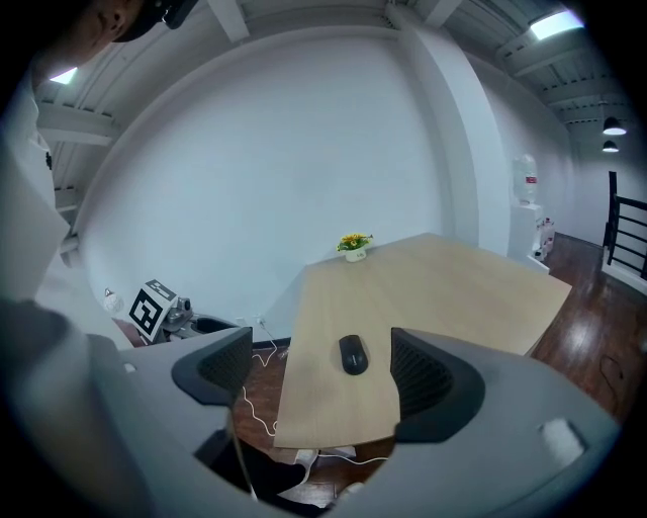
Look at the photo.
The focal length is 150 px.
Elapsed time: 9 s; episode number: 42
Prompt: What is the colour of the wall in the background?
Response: White

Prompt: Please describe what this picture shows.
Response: The picture shows a wide-angle view, framed by two grey gripper fingers, of a light wooden table with a computer mouse and a small pot of flowers on it, in a room with white walls and a dark wooden floor.

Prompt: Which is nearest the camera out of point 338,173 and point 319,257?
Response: It's point 338,173.

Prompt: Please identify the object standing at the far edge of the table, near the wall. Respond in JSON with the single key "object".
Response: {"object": "potted plant with flowers"}

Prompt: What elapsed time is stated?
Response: The stated elapsed time is 9 s.

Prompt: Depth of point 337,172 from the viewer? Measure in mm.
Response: The camera is 944 millimeters from point 337,172.

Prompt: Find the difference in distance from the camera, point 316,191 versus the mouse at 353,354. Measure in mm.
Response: Roughly 659 millimeters.

